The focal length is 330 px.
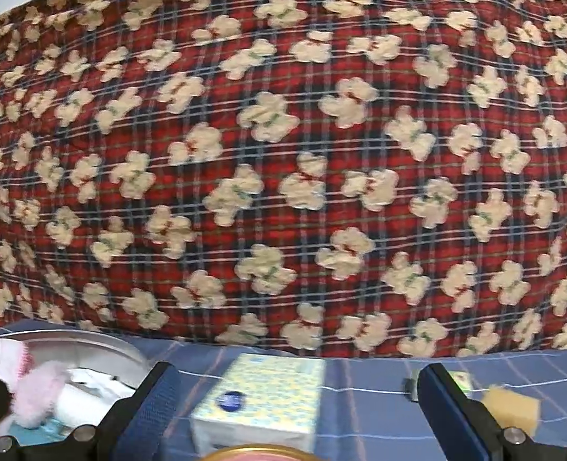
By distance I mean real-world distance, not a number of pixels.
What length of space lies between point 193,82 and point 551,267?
0.65m

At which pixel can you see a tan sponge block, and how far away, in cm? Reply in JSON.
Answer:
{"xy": [512, 406], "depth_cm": 21.2}

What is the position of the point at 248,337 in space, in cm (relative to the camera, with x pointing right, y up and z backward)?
(-5.3, -15.6, -45.8)

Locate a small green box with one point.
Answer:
(462,378)

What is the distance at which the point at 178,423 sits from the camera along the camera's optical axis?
0.26 metres

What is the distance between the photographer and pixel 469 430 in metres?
0.06

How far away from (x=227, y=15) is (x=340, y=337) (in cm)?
54.4

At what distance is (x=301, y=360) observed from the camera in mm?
308

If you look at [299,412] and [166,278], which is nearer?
[299,412]

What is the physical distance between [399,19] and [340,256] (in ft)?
1.28

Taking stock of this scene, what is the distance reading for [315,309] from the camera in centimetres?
44.7

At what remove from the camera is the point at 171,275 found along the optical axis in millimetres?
448

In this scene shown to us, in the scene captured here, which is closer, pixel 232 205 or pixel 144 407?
pixel 144 407

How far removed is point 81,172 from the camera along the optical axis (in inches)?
17.51

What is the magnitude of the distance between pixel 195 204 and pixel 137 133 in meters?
0.15

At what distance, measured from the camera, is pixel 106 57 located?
1.513 feet

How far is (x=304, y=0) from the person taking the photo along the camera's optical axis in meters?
0.43

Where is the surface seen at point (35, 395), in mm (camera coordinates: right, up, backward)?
(-203, -121, -176)

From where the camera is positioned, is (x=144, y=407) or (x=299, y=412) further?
(x=299, y=412)
